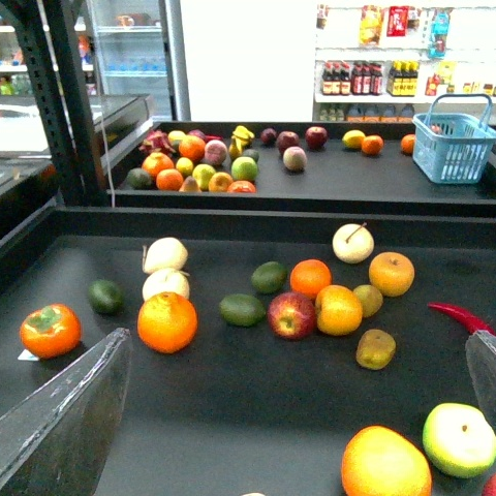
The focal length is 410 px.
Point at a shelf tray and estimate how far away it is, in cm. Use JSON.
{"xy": [230, 414], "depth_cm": 57.8}
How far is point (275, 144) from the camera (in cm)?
173.7
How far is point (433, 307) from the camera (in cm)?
77.2
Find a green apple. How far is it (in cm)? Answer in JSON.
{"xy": [461, 440], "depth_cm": 47.9}
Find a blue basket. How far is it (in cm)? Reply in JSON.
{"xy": [457, 147], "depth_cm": 128.8}
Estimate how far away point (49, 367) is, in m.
0.66
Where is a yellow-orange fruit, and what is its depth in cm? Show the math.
Pixel: (384, 464)
Endpoints: (341, 460), (427, 460)
Size in pixels = 427 - 341 = 86 px
Physical size ≈ 9.3 cm
Distance from the camera = focal length · physical size / size in pixels = 410 · 9.3 / 86 = 44.3 cm
